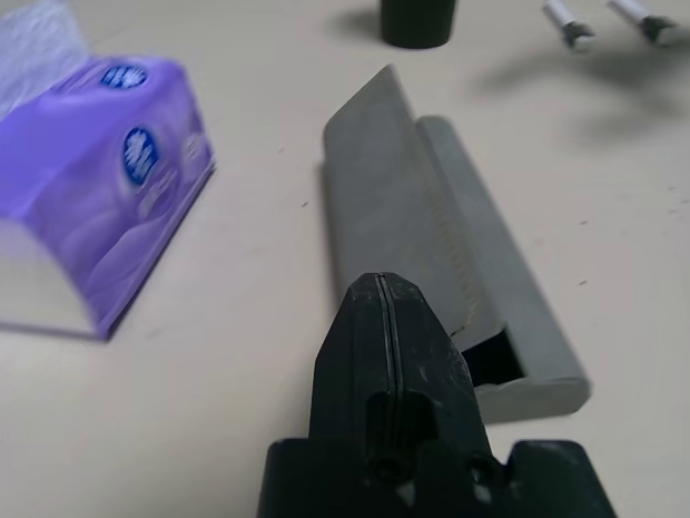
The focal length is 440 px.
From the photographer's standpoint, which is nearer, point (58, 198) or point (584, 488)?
point (584, 488)

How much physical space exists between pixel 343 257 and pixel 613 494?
118 mm

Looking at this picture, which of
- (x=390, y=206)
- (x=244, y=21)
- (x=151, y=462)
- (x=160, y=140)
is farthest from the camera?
(x=244, y=21)

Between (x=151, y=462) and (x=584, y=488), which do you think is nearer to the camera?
(x=584, y=488)

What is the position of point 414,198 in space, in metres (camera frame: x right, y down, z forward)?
(0.025, -0.022, 0.162)

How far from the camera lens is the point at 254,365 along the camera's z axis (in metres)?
0.163

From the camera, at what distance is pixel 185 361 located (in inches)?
6.54

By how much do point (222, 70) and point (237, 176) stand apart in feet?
0.536

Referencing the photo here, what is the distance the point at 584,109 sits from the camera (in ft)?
0.947

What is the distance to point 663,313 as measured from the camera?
0.554 ft

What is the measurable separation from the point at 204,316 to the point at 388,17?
1.035 feet

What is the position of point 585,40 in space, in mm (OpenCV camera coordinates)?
(193, -175, 350)

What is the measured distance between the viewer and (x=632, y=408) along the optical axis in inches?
5.62

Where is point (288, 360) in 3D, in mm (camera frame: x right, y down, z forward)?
(-21, 38, 164)

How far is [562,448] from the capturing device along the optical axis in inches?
2.53

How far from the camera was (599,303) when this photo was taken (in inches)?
6.85

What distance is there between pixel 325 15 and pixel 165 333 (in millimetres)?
405

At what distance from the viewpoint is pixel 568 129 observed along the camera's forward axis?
0.272m

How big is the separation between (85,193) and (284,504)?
5.81 inches

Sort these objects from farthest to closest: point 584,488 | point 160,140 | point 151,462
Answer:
point 160,140 > point 151,462 > point 584,488

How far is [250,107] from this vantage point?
0.315m

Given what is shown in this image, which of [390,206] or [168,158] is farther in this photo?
[168,158]

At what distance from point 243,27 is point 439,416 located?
0.467 metres
